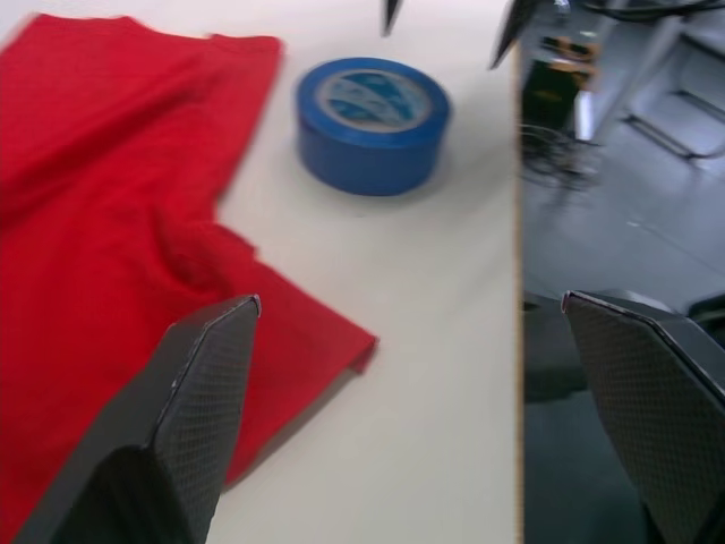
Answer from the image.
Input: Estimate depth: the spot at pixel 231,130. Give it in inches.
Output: About 12.7 inches from the camera.
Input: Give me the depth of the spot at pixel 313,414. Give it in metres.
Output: About 0.210 metres.
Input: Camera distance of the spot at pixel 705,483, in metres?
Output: Estimated at 0.060 metres.
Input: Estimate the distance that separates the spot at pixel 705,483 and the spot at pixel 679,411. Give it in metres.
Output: The distance is about 0.009 metres.
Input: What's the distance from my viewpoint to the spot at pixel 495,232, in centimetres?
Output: The camera is 29.1 centimetres from the spot at pixel 495,232.
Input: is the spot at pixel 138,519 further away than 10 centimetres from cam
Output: no
